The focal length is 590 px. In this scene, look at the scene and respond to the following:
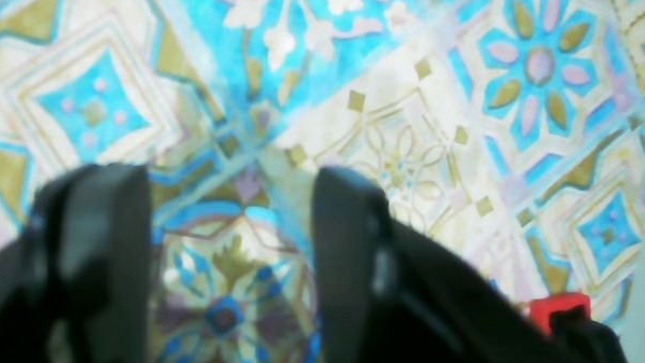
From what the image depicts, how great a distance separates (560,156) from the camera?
30.0 centimetres

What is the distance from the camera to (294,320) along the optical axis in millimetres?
234

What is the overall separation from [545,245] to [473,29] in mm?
105

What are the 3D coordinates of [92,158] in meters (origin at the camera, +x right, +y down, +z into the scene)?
(-0.081, -0.008, 0.198)

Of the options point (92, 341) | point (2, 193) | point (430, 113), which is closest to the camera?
point (92, 341)

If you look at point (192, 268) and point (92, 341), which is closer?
point (92, 341)

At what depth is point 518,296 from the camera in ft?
0.95

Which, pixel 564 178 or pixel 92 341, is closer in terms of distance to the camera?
pixel 92 341

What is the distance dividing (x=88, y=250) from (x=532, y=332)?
0.198 feet

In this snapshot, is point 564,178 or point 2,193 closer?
point 2,193

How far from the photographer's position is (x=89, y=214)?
0.271ft

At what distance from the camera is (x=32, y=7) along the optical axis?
0.623 feet

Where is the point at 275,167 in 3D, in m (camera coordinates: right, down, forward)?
(-0.019, -0.005, 0.231)

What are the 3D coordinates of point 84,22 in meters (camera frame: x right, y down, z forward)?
(-0.082, -0.055, 0.198)

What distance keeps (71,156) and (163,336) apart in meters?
0.07

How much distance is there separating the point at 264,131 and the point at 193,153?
30 mm

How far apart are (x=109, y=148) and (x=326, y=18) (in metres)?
0.10

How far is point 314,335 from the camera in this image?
0.24m

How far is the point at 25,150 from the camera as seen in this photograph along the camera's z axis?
0.19 metres

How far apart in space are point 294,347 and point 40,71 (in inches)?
5.55

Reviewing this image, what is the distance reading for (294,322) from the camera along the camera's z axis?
9.23 inches

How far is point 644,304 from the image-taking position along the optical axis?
0.33 meters

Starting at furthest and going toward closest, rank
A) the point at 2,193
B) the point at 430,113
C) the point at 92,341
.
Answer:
the point at 430,113 → the point at 2,193 → the point at 92,341
